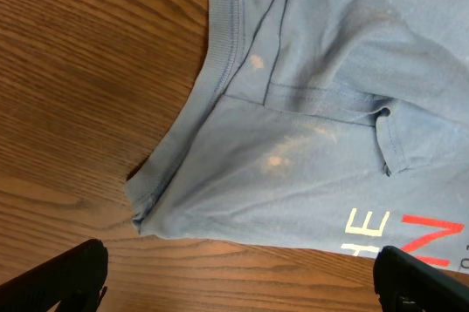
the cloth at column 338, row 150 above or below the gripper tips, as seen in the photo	above
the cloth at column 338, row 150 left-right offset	0.069 m to the right
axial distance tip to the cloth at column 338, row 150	0.115 m
